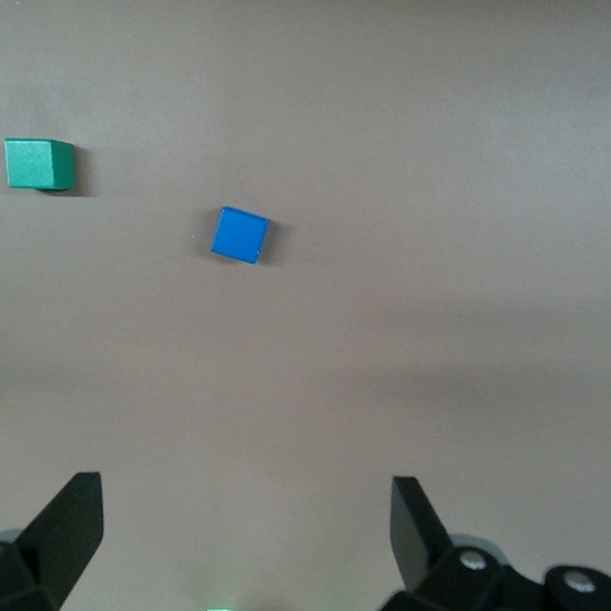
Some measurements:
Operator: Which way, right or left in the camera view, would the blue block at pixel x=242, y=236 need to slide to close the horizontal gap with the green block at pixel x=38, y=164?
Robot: Left
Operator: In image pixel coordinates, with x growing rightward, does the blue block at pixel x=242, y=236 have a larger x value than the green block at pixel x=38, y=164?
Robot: Yes
